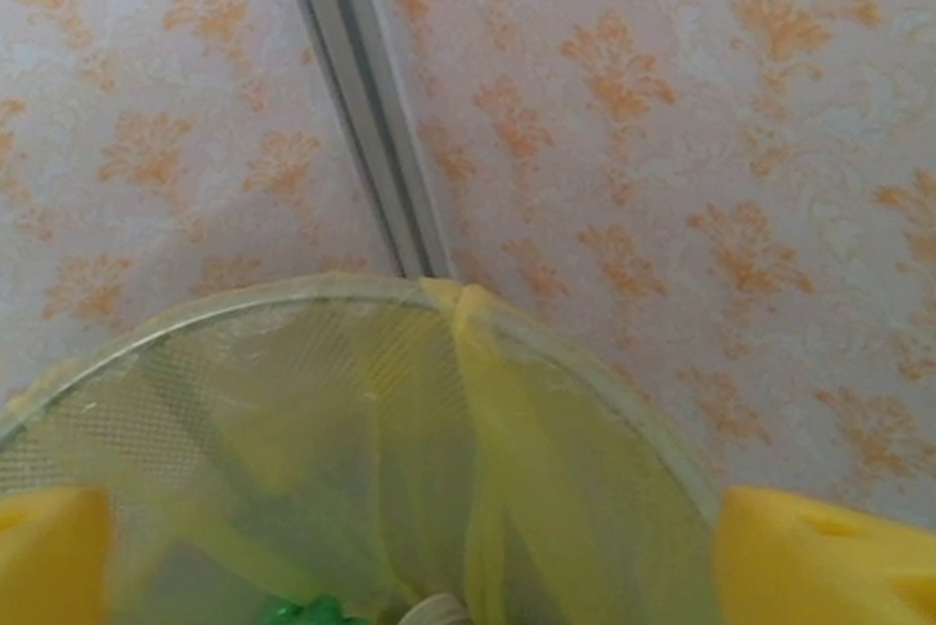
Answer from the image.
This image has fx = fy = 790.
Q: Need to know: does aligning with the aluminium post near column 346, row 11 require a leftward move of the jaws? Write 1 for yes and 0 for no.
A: 1
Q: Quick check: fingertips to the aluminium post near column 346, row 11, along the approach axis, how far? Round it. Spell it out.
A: thirty-nine centimetres
